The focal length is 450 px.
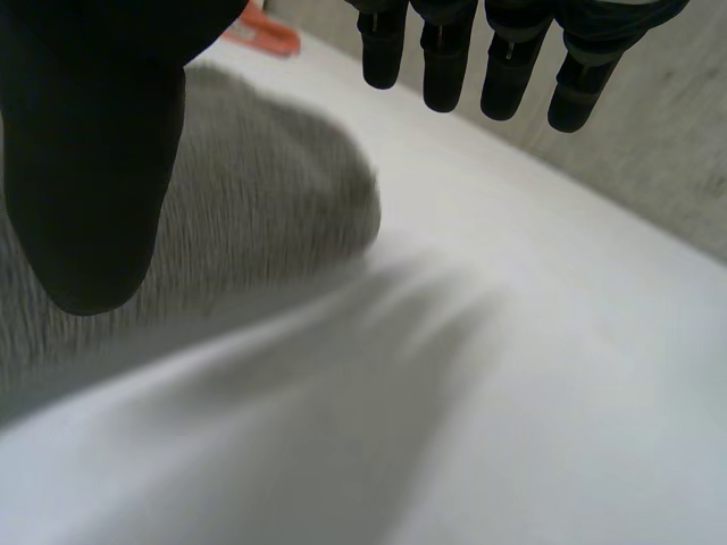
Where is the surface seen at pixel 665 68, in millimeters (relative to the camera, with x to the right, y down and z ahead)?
(349, -229, 506)

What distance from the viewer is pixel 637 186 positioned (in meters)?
0.555

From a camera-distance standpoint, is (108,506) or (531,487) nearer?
(108,506)

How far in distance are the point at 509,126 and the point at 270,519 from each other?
61.6 cm

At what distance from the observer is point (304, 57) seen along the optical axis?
63.2 cm

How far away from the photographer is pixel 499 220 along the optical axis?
37.5 centimetres

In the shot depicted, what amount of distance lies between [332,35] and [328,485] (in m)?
0.786

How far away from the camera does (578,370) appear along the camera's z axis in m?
0.244

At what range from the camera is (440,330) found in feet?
0.765

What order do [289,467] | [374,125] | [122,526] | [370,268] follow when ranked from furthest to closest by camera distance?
[374,125] > [370,268] > [289,467] > [122,526]

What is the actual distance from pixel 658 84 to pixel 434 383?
516 mm

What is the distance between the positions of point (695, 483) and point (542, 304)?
11.8 centimetres

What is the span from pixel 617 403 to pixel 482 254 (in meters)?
0.125

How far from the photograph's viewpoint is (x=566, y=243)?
0.387m

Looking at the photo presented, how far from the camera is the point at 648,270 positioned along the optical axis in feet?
1.331

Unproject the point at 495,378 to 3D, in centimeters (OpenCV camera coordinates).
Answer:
(6.6, 5.4, 21.7)

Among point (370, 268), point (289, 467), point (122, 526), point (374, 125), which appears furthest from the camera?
point (374, 125)

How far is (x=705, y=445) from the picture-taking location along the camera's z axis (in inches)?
9.01

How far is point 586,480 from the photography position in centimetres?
18.6

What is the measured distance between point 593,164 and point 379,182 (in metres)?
0.370

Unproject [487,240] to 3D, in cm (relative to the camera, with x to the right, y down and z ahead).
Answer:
(9.6, -2.1, 33.6)

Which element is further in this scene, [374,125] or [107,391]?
[374,125]

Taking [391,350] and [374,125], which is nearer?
[391,350]
